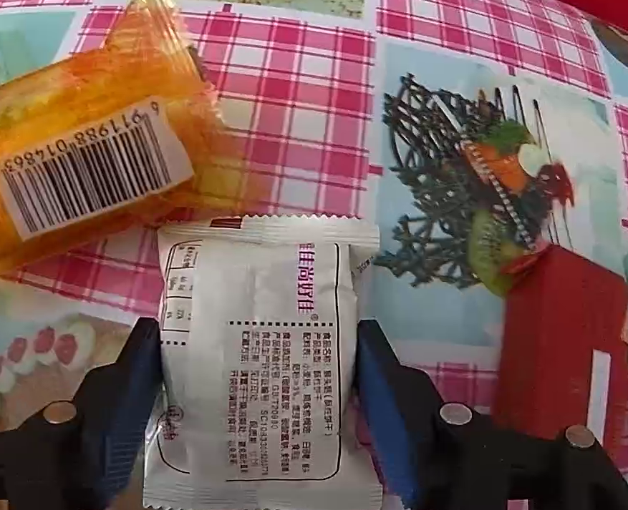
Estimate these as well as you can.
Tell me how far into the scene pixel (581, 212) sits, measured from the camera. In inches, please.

6.1 in

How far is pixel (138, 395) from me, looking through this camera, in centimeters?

8.9 cm

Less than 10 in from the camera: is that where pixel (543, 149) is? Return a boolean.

true

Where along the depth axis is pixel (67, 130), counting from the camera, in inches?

3.6 in

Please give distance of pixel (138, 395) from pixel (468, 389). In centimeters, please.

9.7 cm

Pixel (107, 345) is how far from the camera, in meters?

0.119 m

